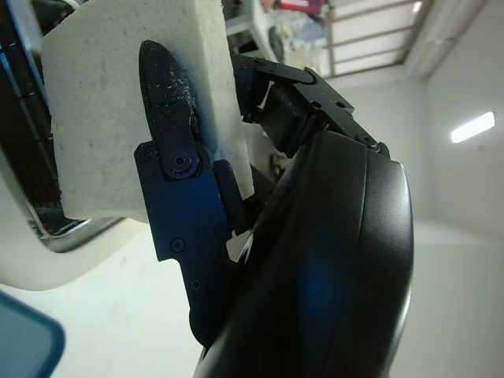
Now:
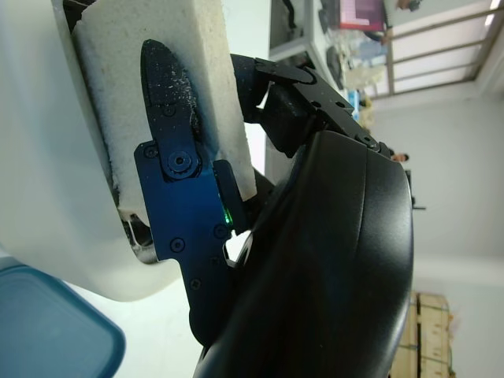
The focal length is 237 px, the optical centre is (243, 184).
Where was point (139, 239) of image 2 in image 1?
[51, 229]
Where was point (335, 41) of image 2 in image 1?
[276, 21]
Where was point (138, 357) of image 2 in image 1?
[82, 347]
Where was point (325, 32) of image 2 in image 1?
[266, 11]
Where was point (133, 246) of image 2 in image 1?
[41, 236]
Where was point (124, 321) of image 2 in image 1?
[62, 315]
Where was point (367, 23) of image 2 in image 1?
[306, 4]
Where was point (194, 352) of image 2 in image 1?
[144, 335]
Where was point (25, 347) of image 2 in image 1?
out of view
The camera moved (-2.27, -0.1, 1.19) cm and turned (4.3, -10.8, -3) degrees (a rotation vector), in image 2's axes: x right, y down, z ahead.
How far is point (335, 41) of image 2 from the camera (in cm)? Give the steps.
Match in image 1: (276, 21)
Lens distortion: small
With the camera's turn undone = (276, 21) rotated by (-4.3, 10.8, 3) degrees = (329, 42)
Disparity in x = 329 - 335 = -6 px, too small to triangulate
Depth by eye ≈ 118.3 cm
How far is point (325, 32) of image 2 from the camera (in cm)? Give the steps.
Match in image 1: (266, 11)
Lens distortion: small
With the camera's turn undone = (266, 11) rotated by (-4.3, 10.8, 3) degrees = (319, 33)
Disparity in x = 319 - 325 = -6 px, too small to triangulate
Depth by eye ≈ 105.0 cm
